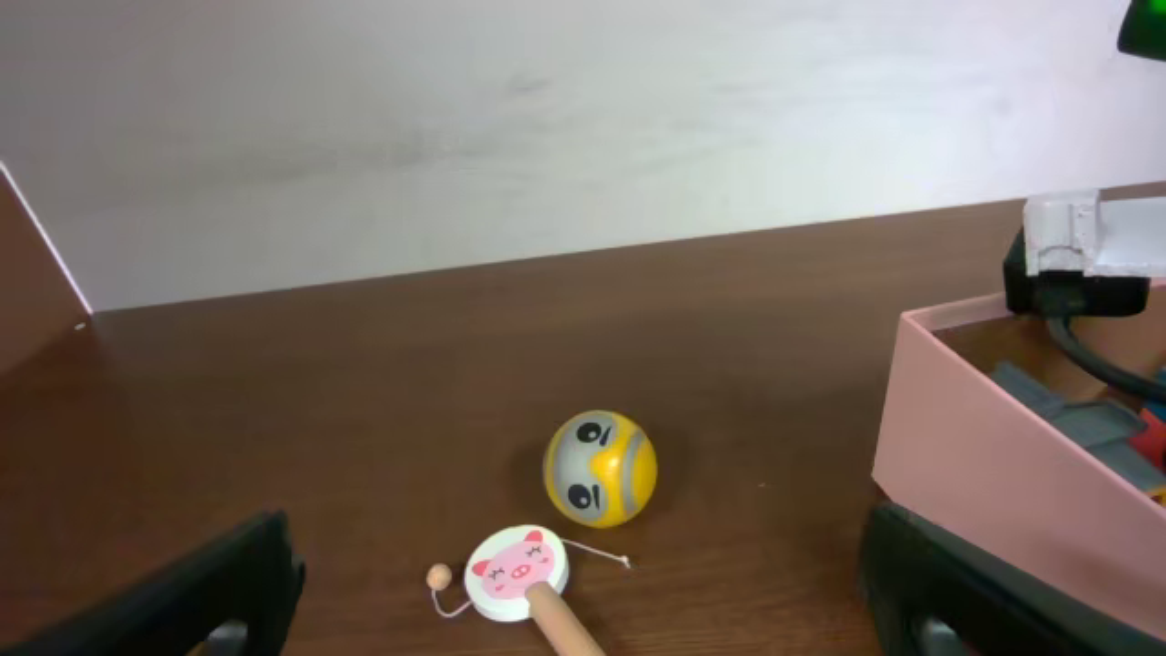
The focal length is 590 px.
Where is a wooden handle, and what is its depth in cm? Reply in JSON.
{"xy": [552, 622], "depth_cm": 25.5}
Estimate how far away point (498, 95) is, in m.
0.561
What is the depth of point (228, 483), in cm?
37.9
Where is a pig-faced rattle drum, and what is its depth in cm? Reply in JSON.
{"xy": [516, 571], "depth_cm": 28.1}
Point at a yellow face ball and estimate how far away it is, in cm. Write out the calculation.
Position in the image: (602, 454)
Endpoints: (559, 429), (639, 509)
Apparent span = sqrt((639 - 559)^2 + (509 - 429)^2) = 113 px
True span ≈ 5.5 cm
Distance from the camera = focal length * true span / apparent span = 590 * 5.5 / 113 = 28.7 cm
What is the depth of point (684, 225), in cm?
63.0
